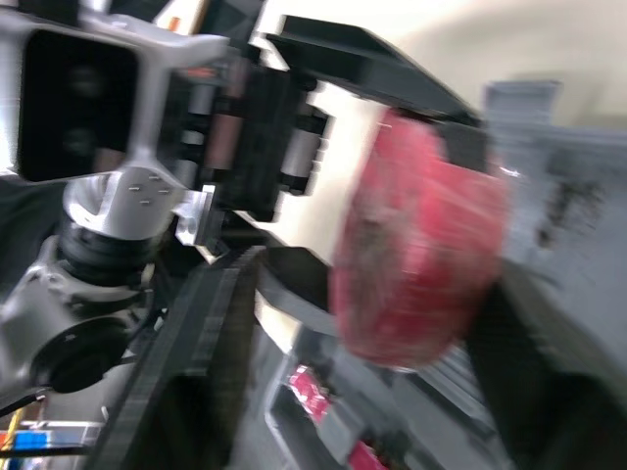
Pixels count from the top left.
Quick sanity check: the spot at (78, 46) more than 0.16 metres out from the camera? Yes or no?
No.
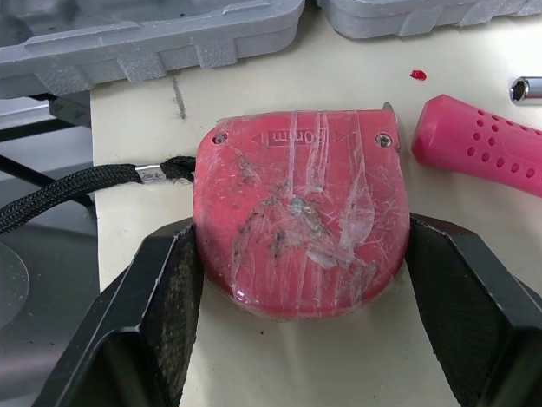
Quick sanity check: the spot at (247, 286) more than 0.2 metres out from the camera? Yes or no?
No.
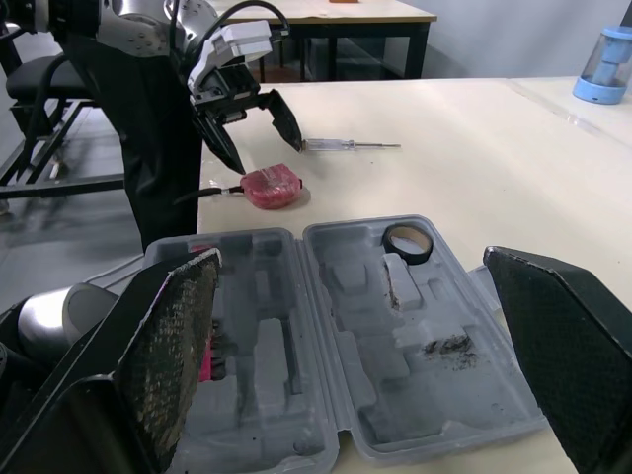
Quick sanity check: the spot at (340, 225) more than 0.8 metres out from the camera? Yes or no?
No.
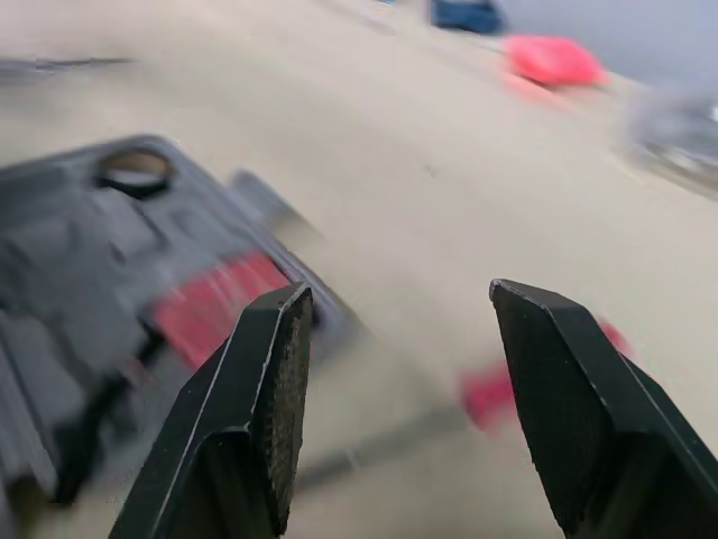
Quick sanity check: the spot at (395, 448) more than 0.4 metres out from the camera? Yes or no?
No.
